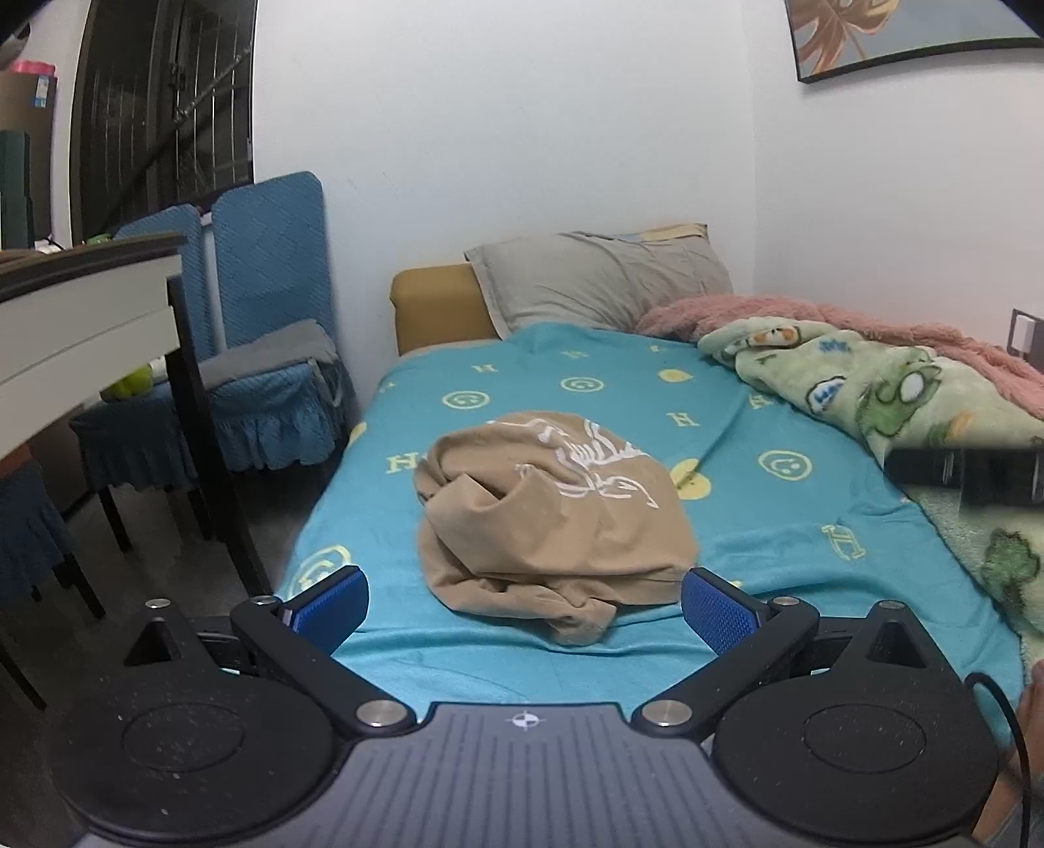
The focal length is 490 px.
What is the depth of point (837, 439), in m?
0.619
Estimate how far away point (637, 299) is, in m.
1.138
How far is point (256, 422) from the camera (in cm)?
98.1
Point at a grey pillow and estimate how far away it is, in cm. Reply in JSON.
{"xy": [601, 278], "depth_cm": 112.4}
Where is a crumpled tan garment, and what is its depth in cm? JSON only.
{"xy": [552, 522], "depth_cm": 34.5}
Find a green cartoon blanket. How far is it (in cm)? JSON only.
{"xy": [881, 392], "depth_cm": 55.6}
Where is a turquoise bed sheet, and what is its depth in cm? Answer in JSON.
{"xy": [751, 522], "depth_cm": 44.5}
